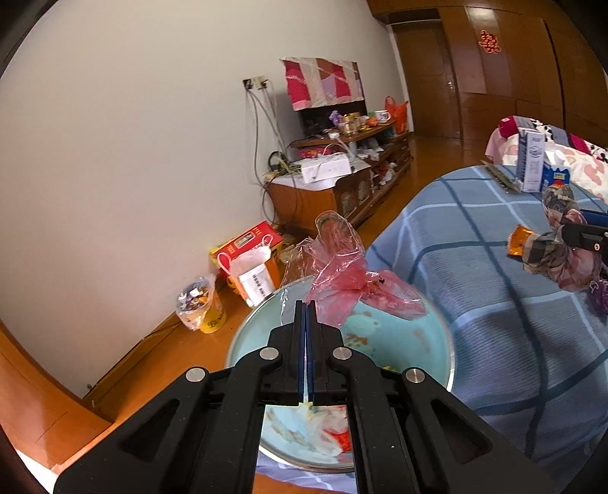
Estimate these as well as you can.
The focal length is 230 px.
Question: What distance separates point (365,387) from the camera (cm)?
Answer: Around 6 centimetres.

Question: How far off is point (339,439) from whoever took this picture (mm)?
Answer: Roughly 245 millimetres from the viewpoint.

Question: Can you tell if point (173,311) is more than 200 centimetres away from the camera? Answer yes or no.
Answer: No.

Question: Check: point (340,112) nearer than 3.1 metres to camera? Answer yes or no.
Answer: Yes.

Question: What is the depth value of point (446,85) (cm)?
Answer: Depth: 244 centimetres.

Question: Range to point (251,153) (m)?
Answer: 1.29 metres, roughly.

